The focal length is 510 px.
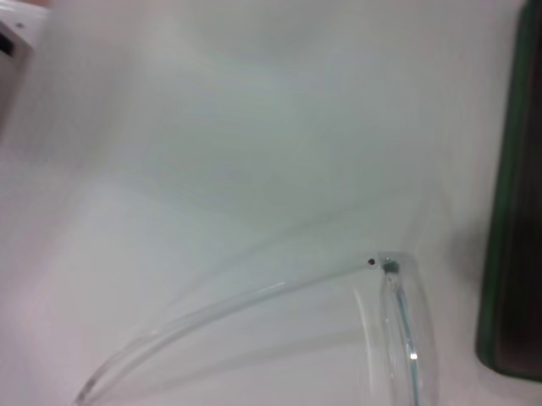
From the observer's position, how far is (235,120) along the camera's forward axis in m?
0.22

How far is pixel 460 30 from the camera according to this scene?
0.22m

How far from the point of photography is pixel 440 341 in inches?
8.35

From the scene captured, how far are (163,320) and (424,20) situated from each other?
0.17 m

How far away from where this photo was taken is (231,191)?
0.719ft

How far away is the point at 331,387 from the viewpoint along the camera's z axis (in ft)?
0.69

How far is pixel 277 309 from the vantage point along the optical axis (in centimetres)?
21.3

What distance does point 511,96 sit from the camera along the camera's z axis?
224 mm

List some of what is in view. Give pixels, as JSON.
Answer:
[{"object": "glasses", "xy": [389, 267]}]

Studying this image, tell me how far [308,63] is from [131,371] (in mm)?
149

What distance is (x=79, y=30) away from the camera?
22.6cm

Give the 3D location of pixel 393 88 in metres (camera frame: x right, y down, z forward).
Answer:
(0.051, -0.050, 0.223)

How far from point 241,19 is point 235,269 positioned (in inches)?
4.25

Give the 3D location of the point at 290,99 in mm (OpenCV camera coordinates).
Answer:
(6, -46, 223)

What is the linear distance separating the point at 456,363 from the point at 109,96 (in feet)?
0.60
